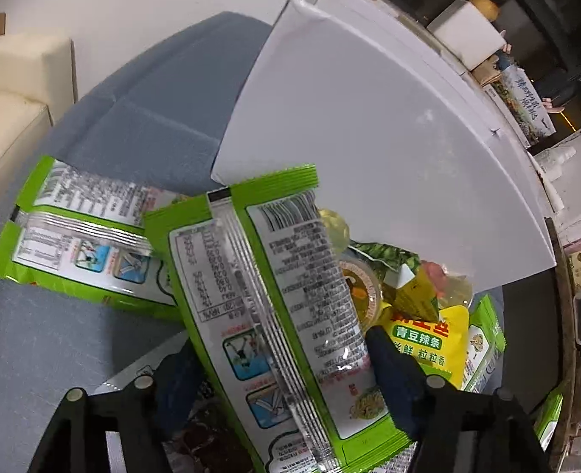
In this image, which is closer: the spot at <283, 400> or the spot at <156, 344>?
The spot at <283, 400>
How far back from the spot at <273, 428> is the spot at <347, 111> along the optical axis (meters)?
0.020 metres
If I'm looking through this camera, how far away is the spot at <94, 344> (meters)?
0.096 metres
